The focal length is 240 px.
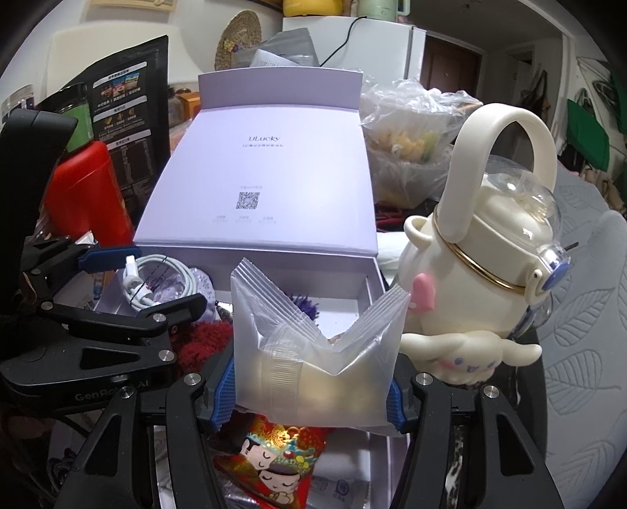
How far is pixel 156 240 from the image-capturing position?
0.608 ft

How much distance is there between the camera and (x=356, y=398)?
76mm

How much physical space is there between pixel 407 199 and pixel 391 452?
337 mm

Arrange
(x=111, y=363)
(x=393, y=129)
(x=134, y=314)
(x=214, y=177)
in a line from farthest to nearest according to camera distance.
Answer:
(x=393, y=129) > (x=214, y=177) > (x=134, y=314) > (x=111, y=363)

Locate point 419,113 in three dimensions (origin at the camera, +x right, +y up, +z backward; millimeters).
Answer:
(138, 191, -231)

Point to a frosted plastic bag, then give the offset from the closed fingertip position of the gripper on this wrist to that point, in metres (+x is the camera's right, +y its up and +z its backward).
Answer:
[318, 352], offset (0.002, 0.007, 0.049)

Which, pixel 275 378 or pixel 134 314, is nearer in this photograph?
pixel 275 378

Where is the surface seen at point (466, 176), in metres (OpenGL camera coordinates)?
(0.067, 0.039, -0.081)

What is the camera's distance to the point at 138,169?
0.25 meters

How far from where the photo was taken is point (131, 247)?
0.16 metres

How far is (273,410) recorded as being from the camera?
7.8cm

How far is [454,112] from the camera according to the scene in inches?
9.00

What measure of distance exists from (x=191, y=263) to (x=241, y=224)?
5.8cm

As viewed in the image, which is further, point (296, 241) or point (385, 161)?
point (385, 161)

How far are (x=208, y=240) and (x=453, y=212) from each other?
0.17 meters

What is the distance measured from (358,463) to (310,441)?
0.08m

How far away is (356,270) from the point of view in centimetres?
19.8

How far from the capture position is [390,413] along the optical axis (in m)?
0.07
